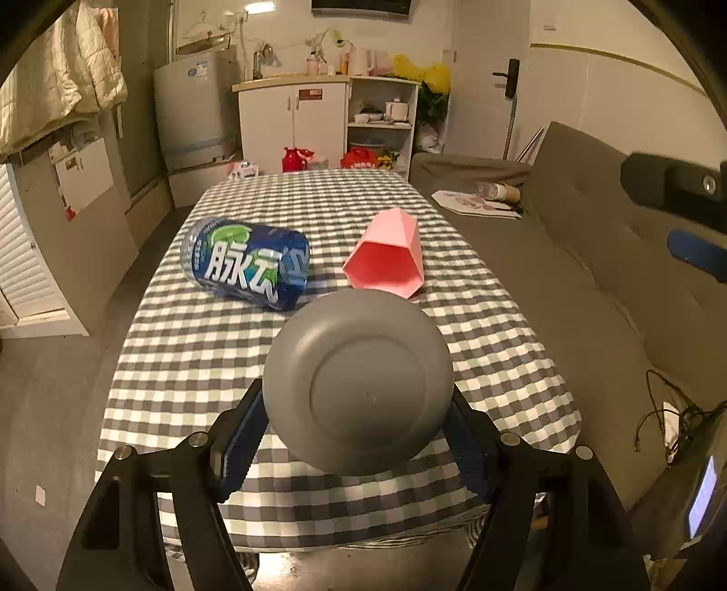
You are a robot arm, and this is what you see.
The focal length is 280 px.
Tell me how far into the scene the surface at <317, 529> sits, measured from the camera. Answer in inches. Approximately 4.8 in.
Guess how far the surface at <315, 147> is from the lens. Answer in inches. Approximately 64.9 in.
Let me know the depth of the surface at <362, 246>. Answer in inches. Approximately 8.9 in.
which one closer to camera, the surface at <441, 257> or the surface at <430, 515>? The surface at <430, 515>.
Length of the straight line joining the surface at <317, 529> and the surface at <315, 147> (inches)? Approximately 77.6 in.
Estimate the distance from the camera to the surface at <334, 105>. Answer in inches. Approximately 57.4 in.
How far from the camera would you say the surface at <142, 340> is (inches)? Approximately 8.2 in.
